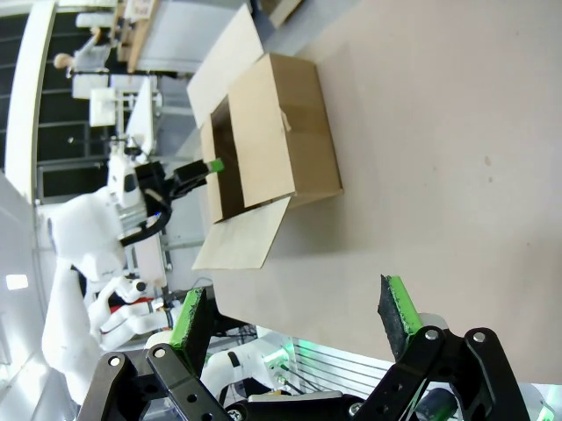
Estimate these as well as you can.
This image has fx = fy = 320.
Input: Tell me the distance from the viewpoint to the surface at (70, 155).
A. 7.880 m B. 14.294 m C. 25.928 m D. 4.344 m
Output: D.
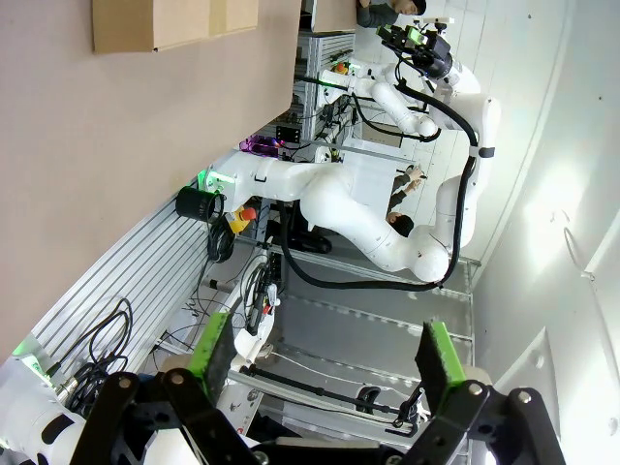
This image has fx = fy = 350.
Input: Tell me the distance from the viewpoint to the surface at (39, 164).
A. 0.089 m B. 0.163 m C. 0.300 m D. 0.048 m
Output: C.
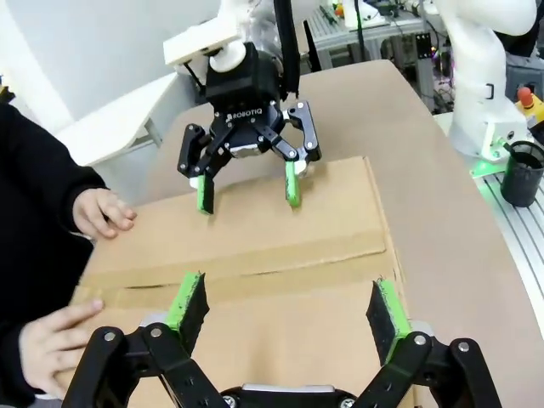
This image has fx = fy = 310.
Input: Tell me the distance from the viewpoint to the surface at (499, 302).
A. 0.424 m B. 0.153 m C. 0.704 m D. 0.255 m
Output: D.
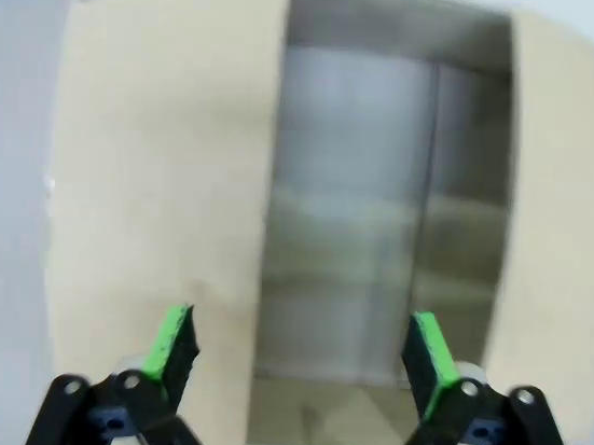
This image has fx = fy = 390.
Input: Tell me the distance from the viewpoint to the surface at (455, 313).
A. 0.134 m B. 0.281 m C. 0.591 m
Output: B.
